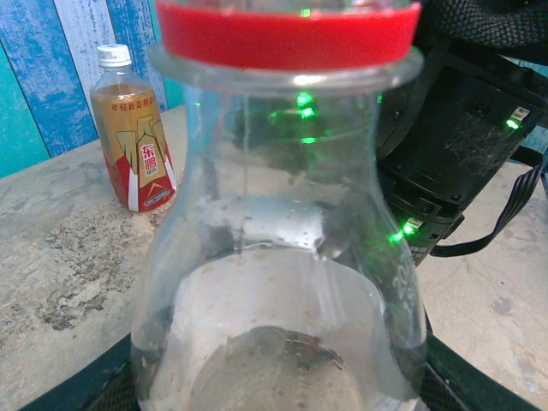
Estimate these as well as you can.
In reality, the amber-liquid bottle is 67 mm wide.
The actual length of the amber-liquid bottle is close to 184 mm.
The white cap @ x=113, y=55 lies at a distance from the amber-liquid bottle @ x=138, y=158 of about 107 mm.
Along the camera's viewing axis, the white cap is 332 mm out.
Taking its longest dimension, the white cap measures about 28 mm.
